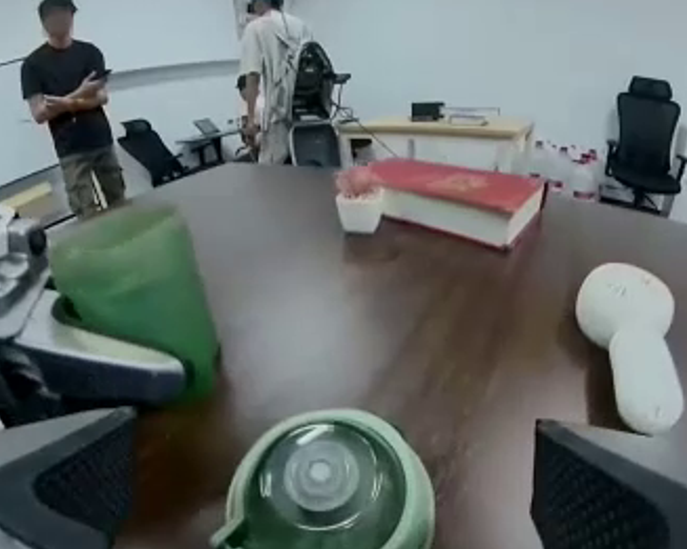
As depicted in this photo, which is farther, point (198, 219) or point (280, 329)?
point (198, 219)

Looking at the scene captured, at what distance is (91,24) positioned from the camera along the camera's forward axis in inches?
72.70

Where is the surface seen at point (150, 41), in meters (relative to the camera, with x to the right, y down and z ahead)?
(-1.848, -2.257, 2.331)

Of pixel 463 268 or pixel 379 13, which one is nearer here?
pixel 463 268

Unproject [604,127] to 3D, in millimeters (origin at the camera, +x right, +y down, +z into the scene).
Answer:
(2314, -1284, 2210)

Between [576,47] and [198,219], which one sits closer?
[198,219]

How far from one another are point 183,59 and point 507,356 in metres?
3.79

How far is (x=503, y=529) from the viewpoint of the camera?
118 millimetres

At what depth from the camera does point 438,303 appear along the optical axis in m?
0.27

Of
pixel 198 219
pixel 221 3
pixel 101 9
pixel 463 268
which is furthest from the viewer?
pixel 221 3

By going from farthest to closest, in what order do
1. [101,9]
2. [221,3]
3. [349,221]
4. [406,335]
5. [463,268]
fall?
[221,3]
[101,9]
[349,221]
[463,268]
[406,335]

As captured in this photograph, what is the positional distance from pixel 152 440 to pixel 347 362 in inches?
5.57

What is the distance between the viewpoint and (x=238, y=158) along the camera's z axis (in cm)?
300.7

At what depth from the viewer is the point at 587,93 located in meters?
2.17

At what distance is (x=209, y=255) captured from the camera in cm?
39.6

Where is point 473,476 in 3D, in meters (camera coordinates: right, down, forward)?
(0.068, 0.105, 0.143)

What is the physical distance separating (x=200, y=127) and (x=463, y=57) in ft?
8.74

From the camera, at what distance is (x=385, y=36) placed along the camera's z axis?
297.1 cm

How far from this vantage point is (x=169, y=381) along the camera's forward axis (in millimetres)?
149

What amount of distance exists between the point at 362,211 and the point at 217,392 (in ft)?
0.89

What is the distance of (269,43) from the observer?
4.754ft

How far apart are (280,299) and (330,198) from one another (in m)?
0.31

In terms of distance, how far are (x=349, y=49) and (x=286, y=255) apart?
391.0 centimetres
